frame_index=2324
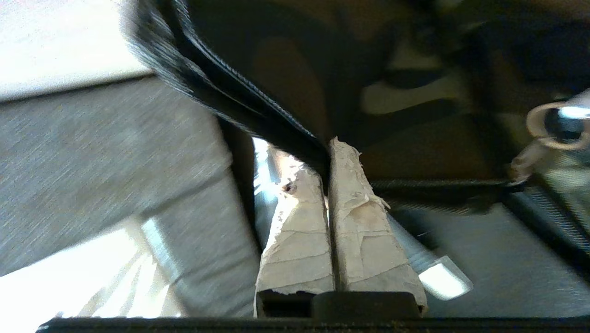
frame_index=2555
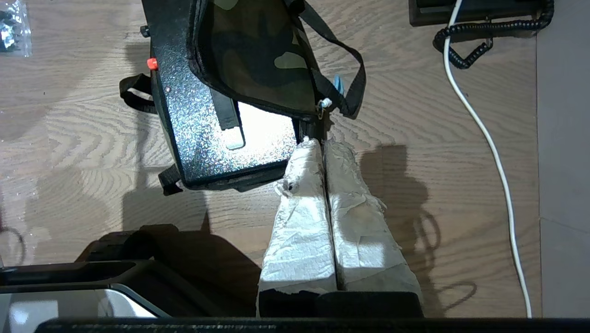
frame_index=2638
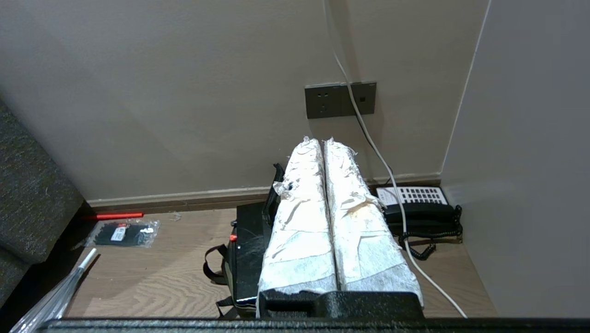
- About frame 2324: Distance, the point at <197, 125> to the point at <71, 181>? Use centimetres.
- 25.4 centimetres
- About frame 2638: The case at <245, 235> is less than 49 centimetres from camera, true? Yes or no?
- no
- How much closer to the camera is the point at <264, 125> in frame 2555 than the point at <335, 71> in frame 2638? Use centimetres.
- 30.1 centimetres
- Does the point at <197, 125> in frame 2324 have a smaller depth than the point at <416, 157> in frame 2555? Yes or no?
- no
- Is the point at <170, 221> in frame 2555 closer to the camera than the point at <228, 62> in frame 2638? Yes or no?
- yes
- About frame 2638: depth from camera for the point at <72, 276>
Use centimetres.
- 83.5 centimetres
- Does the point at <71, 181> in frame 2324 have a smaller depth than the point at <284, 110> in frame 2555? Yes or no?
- no
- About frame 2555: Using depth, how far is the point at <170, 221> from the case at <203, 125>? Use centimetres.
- 26.2 centimetres
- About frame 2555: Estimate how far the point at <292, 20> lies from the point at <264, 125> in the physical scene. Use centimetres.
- 16.5 centimetres
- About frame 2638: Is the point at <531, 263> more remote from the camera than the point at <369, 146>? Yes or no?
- no
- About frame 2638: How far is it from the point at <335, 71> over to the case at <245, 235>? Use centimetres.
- 44.6 centimetres
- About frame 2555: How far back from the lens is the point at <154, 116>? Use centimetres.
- 55.7 centimetres
